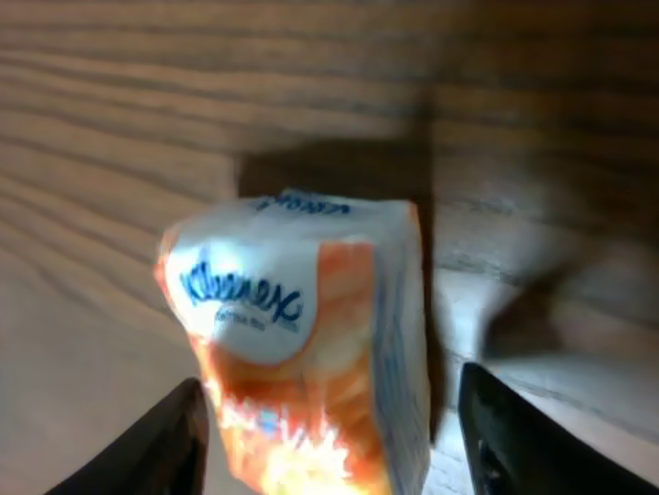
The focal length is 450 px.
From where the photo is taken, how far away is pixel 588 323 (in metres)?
0.088

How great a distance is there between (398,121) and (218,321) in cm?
5.3

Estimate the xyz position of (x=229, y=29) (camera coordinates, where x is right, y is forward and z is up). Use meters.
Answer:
(-0.022, 0.098, 0.048)

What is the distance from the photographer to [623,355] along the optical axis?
0.088 metres

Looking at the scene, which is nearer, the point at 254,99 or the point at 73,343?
the point at 254,99

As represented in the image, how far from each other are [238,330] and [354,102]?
5.1 centimetres

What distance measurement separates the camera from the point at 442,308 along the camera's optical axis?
0.101 metres

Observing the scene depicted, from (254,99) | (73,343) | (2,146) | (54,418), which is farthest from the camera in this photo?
(54,418)

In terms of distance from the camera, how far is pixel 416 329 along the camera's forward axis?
97 mm

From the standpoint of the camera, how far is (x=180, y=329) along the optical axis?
0.150 m

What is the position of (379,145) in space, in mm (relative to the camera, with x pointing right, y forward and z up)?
(10, 93, 21)

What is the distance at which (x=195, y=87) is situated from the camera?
108 mm

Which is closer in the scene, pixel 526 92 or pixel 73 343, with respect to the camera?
pixel 526 92

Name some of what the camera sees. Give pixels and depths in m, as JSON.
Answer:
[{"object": "orange-and-white Kleenex tissue pack", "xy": [298, 345], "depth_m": 0.080}]

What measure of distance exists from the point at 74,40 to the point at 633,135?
0.134 m

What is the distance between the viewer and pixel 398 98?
87mm

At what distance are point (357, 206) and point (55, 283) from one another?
0.145 meters

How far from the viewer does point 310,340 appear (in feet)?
0.261
